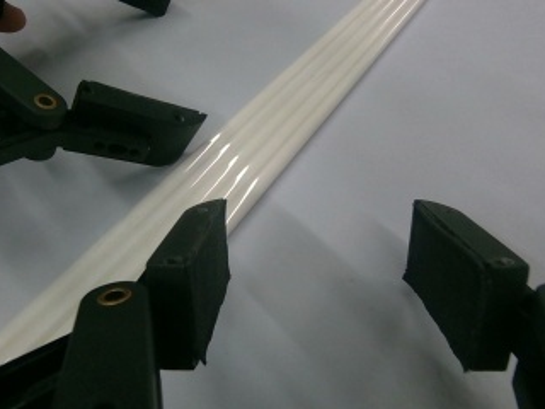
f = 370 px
Find how much deeper pixel (213, 196) is than pixel (193, 341) in this image. In cm, please. Answer in a sentence. The additional distance from the camera to pixel (213, 196), beyond pixel (193, 341), is 5.7 cm.
Please verify whether the lens is less than 25 cm from pixel (280, 215). Yes
Give an estimate of the distance between pixel (0, 91) and pixel (108, 121). In cm, please. Answer in a sentence. In the real scene, pixel (0, 91) and pixel (108, 121) are separated by 2.6 cm, point to point.
Give me the depth of pixel (138, 111). In cm, please. Answer in a sentence. The range from the camera to pixel (138, 111) is 11.1 cm.
please estimate depth for pixel (108, 121)
In cm, please. Answer in a sentence. Along the camera's viewing axis, pixel (108, 121) is 11.2 cm out.
Which one is closer up, pixel (0, 91) or pixel (355, 120)? Answer in a sentence. Out of pixel (0, 91) and pixel (355, 120), closest to the camera is pixel (0, 91).
